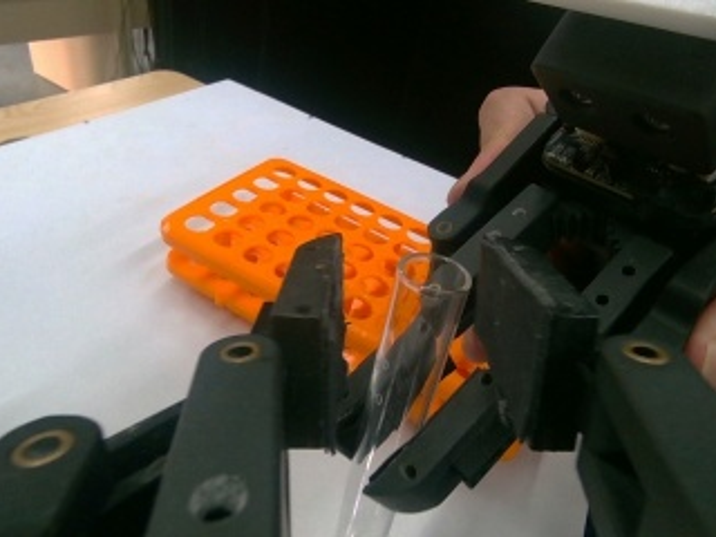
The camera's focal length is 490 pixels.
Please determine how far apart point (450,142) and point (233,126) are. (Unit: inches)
It's about 28.0 inches.

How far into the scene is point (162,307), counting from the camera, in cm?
The camera is 30.1 centimeters from point (162,307).

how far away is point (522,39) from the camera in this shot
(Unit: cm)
It's about 94.1 centimeters away.

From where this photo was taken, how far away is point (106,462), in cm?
About 6.2 centimeters.

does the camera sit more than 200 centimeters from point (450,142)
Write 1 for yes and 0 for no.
0

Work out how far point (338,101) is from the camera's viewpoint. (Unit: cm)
I'd say 123.7 centimeters.

